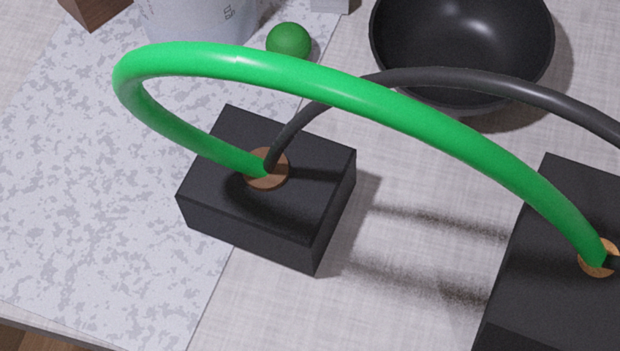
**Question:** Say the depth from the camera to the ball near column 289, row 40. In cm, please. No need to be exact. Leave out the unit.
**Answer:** 59

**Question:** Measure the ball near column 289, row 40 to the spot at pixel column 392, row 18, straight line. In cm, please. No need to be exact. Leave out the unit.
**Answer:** 8

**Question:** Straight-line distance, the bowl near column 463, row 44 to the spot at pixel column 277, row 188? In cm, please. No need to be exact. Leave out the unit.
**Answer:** 20

